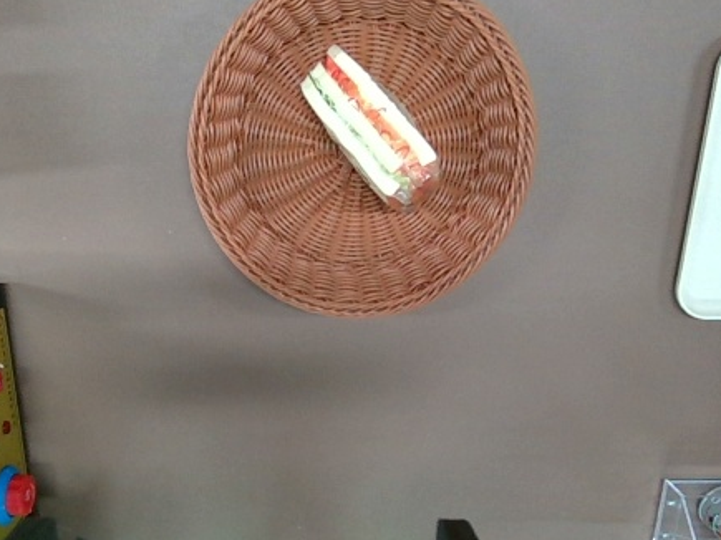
Find the triangular white-bread sandwich. Give the pixel, then the depth in mm.
=> (368, 126), 498mm
